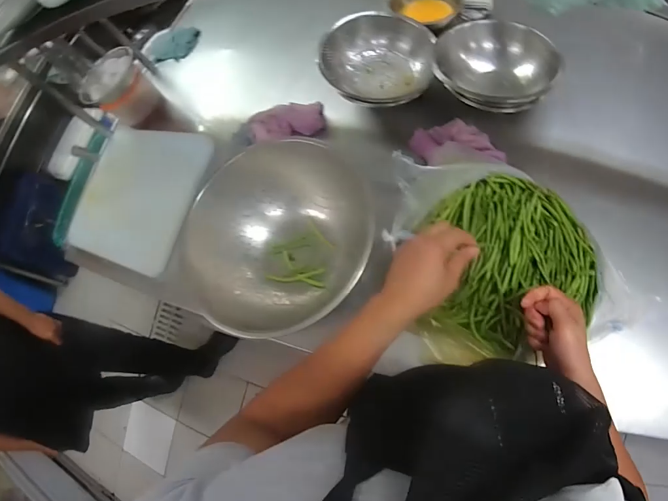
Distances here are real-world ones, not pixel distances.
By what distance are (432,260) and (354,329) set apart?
0.120 m

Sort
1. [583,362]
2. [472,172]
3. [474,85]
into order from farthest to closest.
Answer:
[474,85], [472,172], [583,362]

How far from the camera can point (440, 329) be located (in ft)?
1.805

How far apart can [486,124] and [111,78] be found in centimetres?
93.5

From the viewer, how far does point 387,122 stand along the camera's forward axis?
1116 millimetres

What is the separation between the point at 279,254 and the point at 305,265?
58 mm

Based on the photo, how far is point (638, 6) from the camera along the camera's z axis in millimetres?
201

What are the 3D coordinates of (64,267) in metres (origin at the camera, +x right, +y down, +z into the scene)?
(-1.743, 0.085, 2.186)

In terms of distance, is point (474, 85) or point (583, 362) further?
point (474, 85)

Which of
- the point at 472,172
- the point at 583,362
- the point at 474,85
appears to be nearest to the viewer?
the point at 583,362

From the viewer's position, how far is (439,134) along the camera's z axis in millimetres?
717

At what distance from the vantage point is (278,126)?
0.837 meters

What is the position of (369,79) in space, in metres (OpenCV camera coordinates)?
(0.072, -0.362, 0.796)

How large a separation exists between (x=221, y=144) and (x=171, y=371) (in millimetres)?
1177

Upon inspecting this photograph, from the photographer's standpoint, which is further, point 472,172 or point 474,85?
point 474,85

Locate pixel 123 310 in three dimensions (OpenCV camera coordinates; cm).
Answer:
(-116.4, 31.3, 199.5)

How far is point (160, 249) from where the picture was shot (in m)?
0.867

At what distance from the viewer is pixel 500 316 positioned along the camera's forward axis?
524 mm

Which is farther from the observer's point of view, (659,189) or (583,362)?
(659,189)

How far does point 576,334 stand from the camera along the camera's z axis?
0.398 meters

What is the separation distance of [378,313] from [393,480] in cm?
24.5

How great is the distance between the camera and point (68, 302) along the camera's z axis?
7.457ft

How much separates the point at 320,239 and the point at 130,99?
2.476 feet
